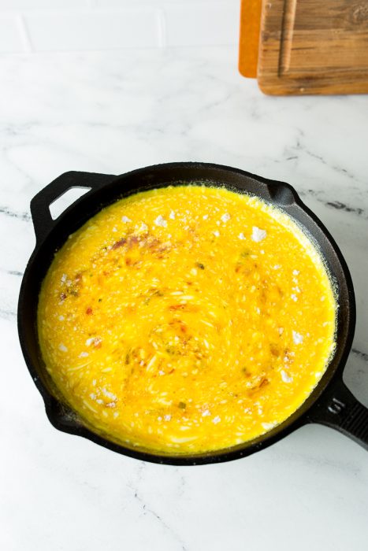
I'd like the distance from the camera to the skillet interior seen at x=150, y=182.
Roughly 771 mm
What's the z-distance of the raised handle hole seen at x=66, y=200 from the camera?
Roughly 835 mm
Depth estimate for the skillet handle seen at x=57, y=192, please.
Roughly 749 mm
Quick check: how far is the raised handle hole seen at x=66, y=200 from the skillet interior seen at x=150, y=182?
Roughly 101 mm
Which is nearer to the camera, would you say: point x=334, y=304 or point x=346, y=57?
Point x=334, y=304
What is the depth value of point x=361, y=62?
Roughly 851 mm
